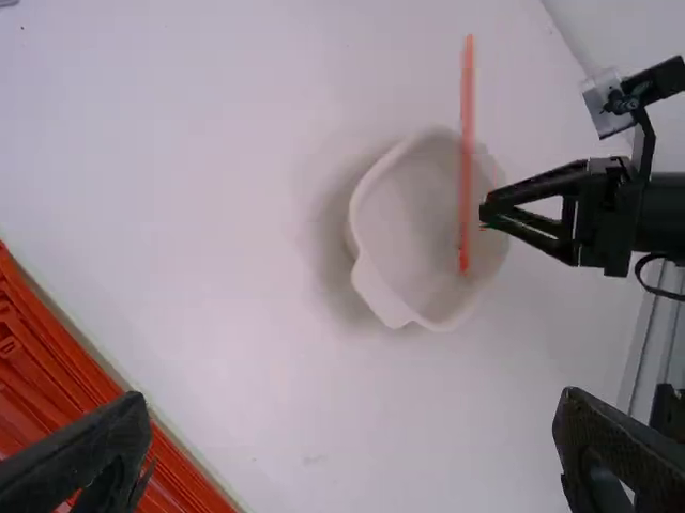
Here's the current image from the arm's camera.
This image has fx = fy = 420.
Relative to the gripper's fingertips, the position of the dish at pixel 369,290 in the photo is higher.
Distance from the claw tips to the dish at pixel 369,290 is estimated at 20 centimeters.
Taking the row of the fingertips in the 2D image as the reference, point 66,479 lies below it.
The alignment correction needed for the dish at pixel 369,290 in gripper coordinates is 1 centimeter to the right and 8 centimeters down.
